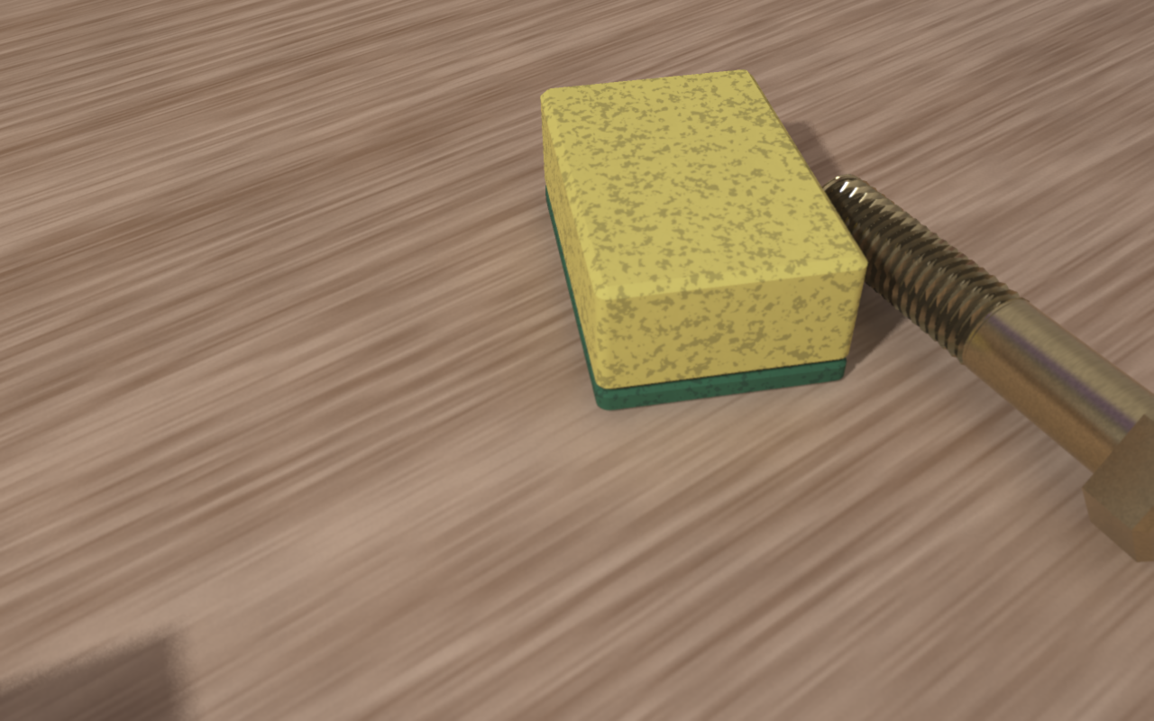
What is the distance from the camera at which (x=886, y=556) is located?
0.202 metres

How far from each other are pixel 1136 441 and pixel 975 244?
0.102 meters

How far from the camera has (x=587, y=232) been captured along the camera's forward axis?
0.738ft

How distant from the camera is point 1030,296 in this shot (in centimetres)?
26.0

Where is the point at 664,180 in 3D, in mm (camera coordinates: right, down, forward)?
(21, -42, 239)

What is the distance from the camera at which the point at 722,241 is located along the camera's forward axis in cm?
22.1

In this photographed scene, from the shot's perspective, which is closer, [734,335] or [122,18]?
[734,335]

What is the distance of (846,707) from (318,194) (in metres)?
0.208

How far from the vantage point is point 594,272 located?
216mm

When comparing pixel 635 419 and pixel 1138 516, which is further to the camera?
pixel 635 419

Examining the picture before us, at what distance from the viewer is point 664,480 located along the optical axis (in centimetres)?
21.8

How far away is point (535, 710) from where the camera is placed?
18.0 cm

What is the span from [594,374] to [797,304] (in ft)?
0.155

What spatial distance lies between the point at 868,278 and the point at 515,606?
0.392 feet

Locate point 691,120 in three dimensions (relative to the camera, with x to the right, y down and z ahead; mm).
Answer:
(29, -61, 260)

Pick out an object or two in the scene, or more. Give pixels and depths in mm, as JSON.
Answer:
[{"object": "sponge", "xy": [694, 241], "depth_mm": 221}]

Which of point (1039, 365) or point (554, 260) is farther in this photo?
point (554, 260)

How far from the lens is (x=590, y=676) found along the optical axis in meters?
0.184
